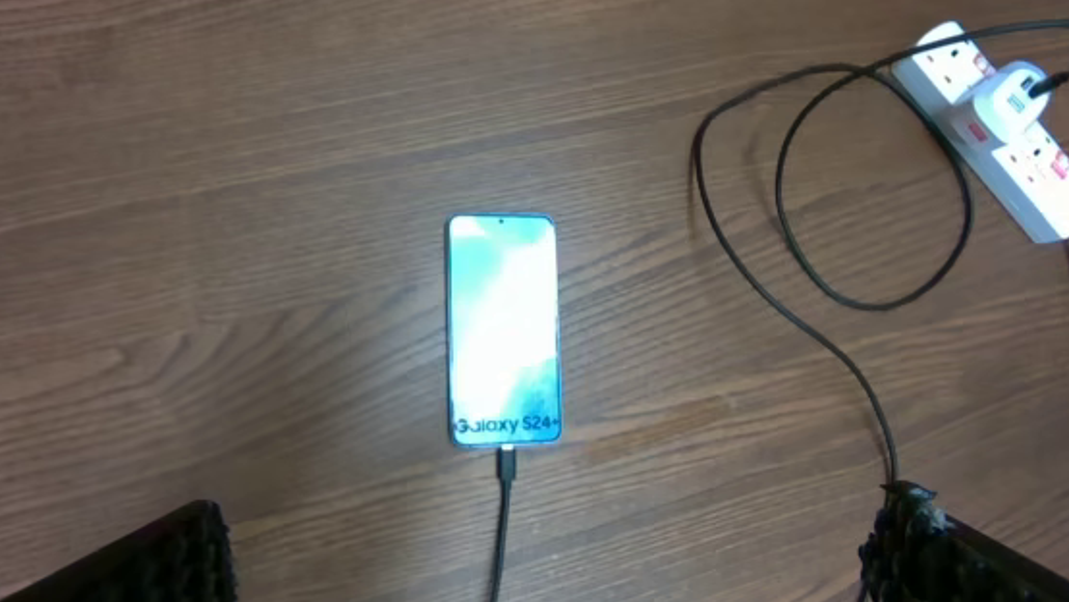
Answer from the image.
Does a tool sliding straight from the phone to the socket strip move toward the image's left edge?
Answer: no
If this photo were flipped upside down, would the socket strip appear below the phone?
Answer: yes
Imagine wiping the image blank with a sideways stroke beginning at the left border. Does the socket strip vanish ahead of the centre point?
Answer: no
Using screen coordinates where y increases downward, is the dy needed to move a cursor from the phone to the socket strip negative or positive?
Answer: negative
